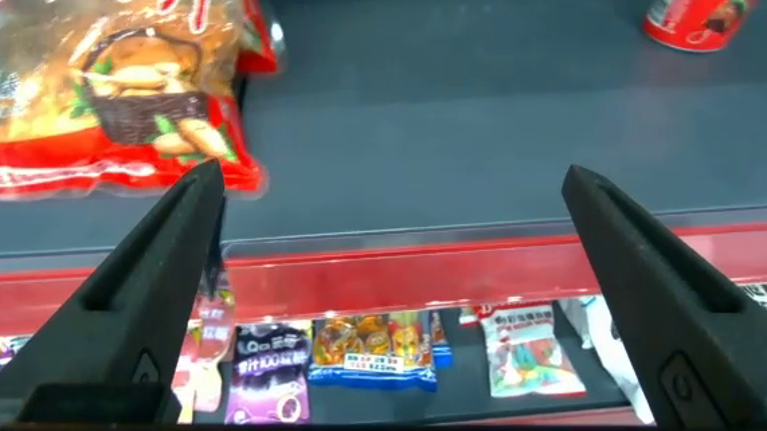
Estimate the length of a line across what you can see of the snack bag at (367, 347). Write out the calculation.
Physical size ~ 14.6 cm
Opposite edges: (315, 345), (431, 351)
Size in the image = sqrt((431 - 315)**2 + (351 - 345)**2) = 116 px
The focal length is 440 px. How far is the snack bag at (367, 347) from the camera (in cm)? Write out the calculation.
Distance = focal length * physical size / size in the image = 440 * 14.6 / 116 = 55.4 cm
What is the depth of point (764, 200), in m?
0.254
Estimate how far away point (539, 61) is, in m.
0.349
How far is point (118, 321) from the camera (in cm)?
7.3
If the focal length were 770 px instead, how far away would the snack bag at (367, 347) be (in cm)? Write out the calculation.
Distance = focal length * physical size / size in the image = 770 * 14.6 / 116 = 96.9 cm
